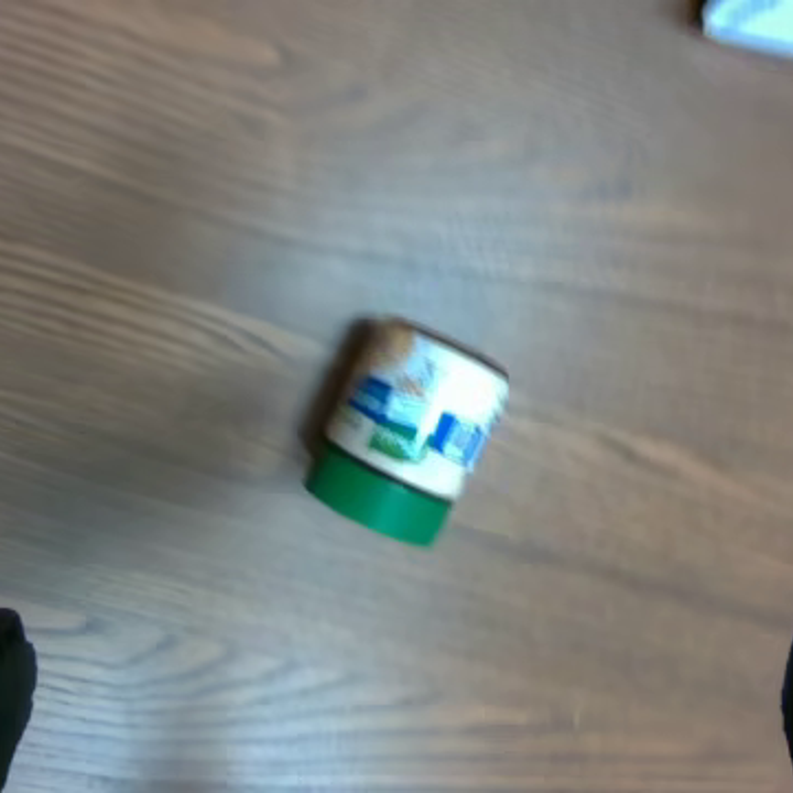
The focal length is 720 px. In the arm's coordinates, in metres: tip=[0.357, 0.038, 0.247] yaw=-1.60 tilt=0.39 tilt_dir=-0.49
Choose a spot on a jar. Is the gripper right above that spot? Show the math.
Jar: pixel (410, 432)
Spot straight below the gripper: (272, 410)
Gap right in the image ≈ 0.053 m
Gap up in the image ≈ -0.001 m
Image right, in the arm's axes = (cos(yaw), sin(yaw)) = (cos(-1.60), sin(-1.60)) = (-0.029, -1.000)
Image up, in the arm's axes = (-sin(yaw), cos(yaw)) = (1.000, -0.029)
Move = gap right × image right + gap up × image up = 0.053 × (-0.029, -1.000) + (-0.001) × (1.000, -0.029) = (-0.003, -0.053) m
New position = tip + move = (0.357, 0.038) + (-0.003, -0.053) = (0.354, -0.015) m
Length of the move = √((-0.003)² + (-0.053)²) = 0.053 m
Lined up (within 0.02 m)? 0.053 ≥ 0.02, so no
